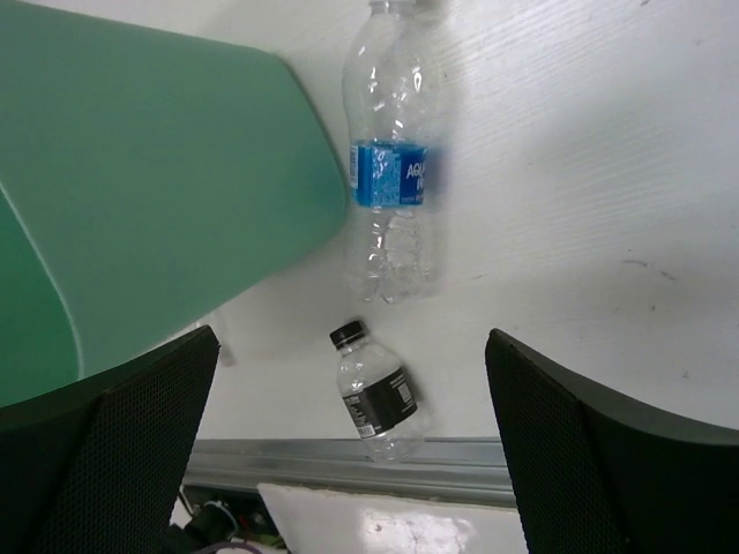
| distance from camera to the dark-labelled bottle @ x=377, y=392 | 0.412 m |
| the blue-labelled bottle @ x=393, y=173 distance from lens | 0.319 m |
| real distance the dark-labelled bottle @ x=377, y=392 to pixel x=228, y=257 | 0.202 m |
